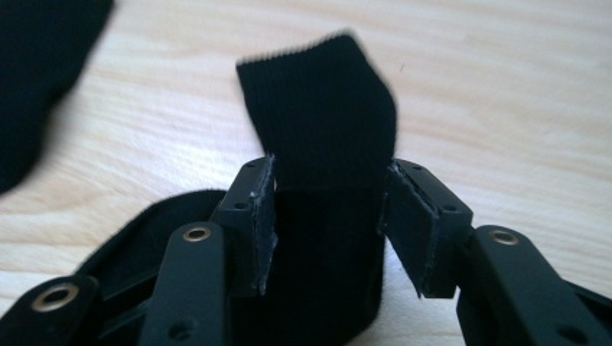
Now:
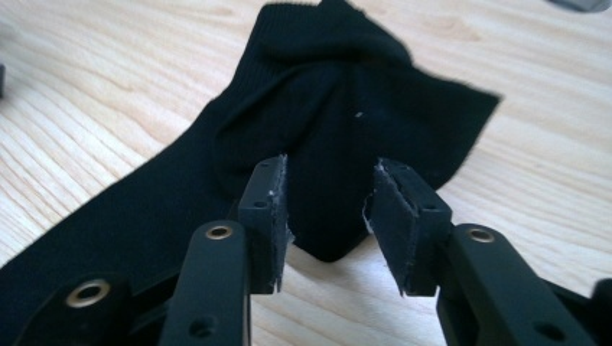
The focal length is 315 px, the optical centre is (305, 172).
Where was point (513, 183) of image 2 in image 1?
[209, 113]
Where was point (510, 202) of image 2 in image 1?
[202, 129]
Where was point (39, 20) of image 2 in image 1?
out of view
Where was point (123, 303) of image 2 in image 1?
on the gripper
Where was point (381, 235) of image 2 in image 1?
on the gripper
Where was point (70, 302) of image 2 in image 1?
on the gripper
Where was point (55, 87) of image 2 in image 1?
out of view
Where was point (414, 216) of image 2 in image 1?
on the gripper
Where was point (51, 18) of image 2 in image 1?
out of view
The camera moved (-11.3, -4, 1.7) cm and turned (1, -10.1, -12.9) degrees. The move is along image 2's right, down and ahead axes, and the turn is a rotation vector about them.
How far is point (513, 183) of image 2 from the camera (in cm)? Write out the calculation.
Same point in image 1: (209, 113)
Lens distortion: small
Corrected for the turn = (209, 113) rotated by (-1, 10.1, 12.9) degrees = (281, 107)
Parallax in x = 281 - 513 = -232 px
Pixels from centre = 281 - 305 = -24 px
Depth = (focal length * move right - pixels from centre * move ahead) / parallax = (315 * (-11.3) - (-24) * 1.7) / (-232) = (-3559.5 - (-40.8)) / (-232) = -3518.7 / (-232) = 15.2 cm
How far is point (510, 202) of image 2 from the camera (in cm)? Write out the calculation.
Same point in image 1: (202, 129)
Lens distortion: small
Corrected for the turn = (202, 129) rotated by (-1, 10.1, 12.9) degrees = (271, 121)
Parallax in x = 271 - 510 = -239 px
Pixels from centre = 271 - 305 = -34 px
Depth = (focal length * move right - pixels from centre * move ahead) / parallax = (315 * (-11.3) - (-34) * 1.7) / (-239) = (-3559.5 - (-57.8)) / (-239) = -3501.7 / (-239) = 14.7 cm
